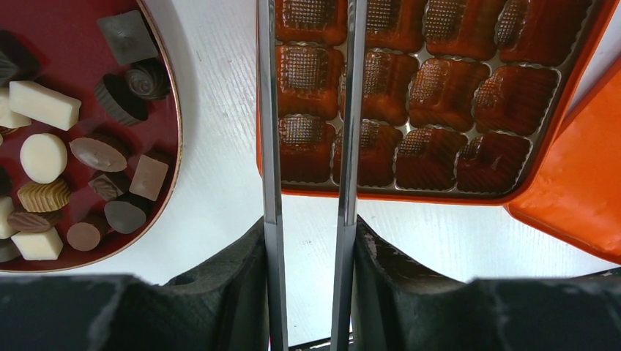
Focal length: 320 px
The axial distance from the jaws to the chocolate at 121,104 is 3.5 in.
In the gripper's forward direction, the gap from the tips to the orange gridded tin at 475,62 measures 3.4 in.
Projected onto the approach axis, the distance from the fingertips to the orange lid comes to 3.1 in.
